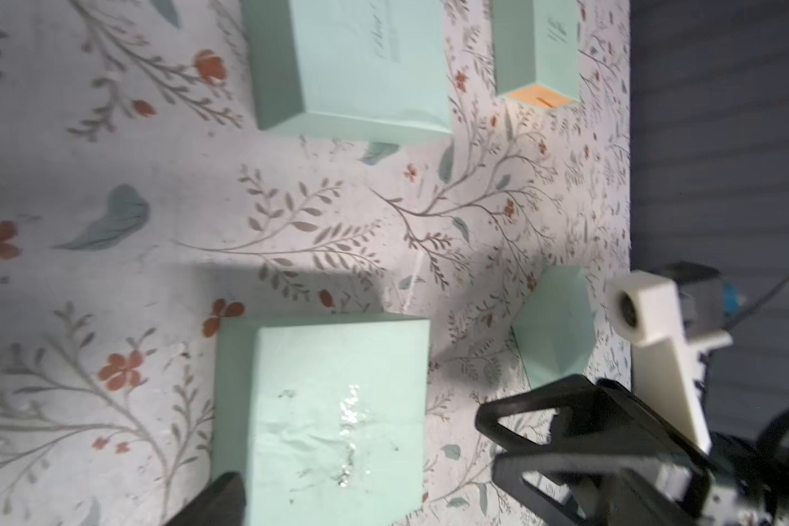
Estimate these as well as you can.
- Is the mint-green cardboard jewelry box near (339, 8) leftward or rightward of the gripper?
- I'm going with left.
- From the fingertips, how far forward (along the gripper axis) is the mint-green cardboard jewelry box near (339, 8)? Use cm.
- 11.6cm.
